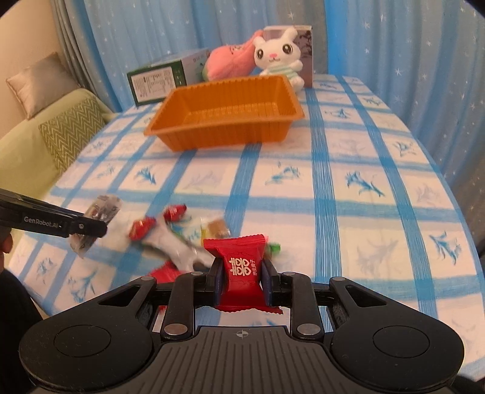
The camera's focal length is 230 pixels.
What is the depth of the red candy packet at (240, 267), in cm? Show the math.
Actual span ≈ 4.3 cm
Opposite edges: (235, 238), (248, 309)
Span in pixels = √((248 - 235)² + (309 - 238)²) = 72 px
Depth = focal length · actual span / span in pixels = 230 · 4.3 / 72 = 13.7 cm
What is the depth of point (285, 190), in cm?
30.6
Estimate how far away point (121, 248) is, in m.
0.271
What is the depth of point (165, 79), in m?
0.560
